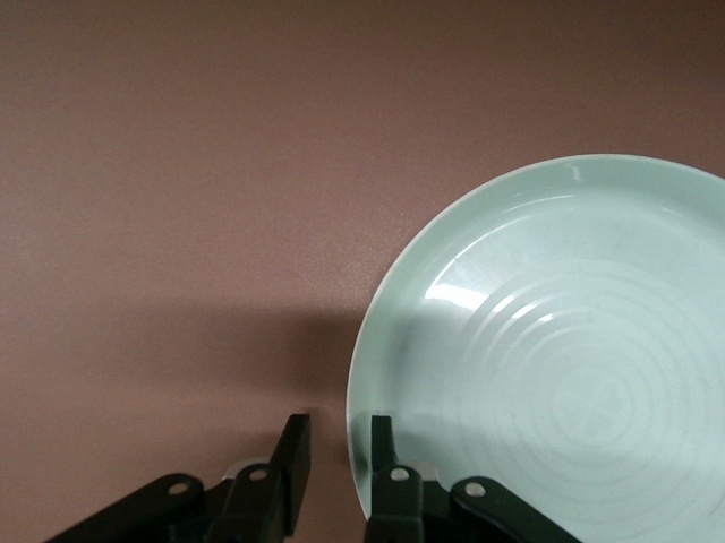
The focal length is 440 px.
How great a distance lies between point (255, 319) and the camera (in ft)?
0.577

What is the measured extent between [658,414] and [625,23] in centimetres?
15.8

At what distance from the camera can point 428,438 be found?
0.552 feet

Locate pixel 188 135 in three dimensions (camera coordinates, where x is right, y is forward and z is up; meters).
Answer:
(-0.074, 0.183, 0.059)

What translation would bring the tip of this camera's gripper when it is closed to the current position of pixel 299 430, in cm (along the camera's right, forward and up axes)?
(-1.2, -1.6, 1.0)

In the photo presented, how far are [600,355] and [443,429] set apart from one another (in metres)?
0.067

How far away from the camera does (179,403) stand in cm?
17.5

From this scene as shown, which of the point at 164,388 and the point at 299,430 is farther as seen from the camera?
the point at 164,388

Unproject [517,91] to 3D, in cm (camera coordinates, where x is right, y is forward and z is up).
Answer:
(6.2, 17.8, 7.6)

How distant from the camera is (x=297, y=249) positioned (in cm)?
17.7

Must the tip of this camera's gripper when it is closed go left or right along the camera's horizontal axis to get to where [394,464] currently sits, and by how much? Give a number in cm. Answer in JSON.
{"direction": "right", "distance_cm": 1.8}

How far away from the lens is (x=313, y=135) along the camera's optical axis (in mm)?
181

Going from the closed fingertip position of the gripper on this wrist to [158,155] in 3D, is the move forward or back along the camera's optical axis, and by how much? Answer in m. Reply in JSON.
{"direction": "forward", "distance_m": 0.019}

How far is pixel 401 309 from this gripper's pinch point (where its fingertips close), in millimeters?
55

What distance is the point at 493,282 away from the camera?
0.171 m

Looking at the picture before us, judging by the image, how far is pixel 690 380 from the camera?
16.6cm

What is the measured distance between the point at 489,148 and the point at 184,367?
0.151 m

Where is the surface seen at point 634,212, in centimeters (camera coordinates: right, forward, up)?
(10.3, 16.6, 2.5)

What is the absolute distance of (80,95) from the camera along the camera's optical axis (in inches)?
7.36

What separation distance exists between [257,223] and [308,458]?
3.66 inches

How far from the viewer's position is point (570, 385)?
0.554 ft

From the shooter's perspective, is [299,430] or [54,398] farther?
[54,398]

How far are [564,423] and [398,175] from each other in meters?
0.117

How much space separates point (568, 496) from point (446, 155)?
5.52 inches
